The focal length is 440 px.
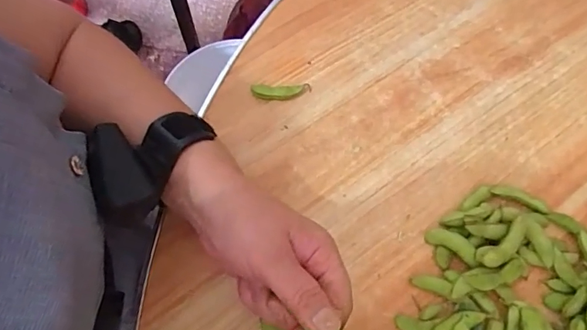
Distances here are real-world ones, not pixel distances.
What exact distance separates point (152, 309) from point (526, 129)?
0.35 meters

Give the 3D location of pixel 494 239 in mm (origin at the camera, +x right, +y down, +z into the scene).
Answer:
(157, 58, 341)

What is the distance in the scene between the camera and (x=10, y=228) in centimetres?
20.8

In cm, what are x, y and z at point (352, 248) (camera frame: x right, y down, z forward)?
(4.8, 6.7, 35.7)

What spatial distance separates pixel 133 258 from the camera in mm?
360

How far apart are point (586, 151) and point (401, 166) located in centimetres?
16.9

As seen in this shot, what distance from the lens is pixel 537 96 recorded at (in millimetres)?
410

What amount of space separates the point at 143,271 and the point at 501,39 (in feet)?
1.29

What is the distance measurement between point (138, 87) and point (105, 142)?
0.06 meters

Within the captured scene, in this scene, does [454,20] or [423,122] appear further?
[454,20]

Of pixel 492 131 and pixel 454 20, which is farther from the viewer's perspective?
pixel 454 20

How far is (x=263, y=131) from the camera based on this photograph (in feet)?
1.30

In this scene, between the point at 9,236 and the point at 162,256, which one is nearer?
the point at 9,236

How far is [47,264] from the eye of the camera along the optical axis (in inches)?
8.52

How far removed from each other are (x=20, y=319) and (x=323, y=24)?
0.34 meters

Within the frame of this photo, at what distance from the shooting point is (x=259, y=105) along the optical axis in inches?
15.86

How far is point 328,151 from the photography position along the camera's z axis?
1.276 ft

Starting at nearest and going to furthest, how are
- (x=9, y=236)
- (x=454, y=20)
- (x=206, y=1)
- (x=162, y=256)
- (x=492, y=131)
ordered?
(x=9, y=236), (x=162, y=256), (x=492, y=131), (x=454, y=20), (x=206, y=1)

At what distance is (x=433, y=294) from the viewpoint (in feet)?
1.13

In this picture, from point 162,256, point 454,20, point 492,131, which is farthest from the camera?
point 454,20

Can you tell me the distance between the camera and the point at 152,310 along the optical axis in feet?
1.12

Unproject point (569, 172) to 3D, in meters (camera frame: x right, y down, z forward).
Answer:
(0.242, 0.007, 0.381)

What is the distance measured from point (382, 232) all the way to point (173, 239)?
0.17 m
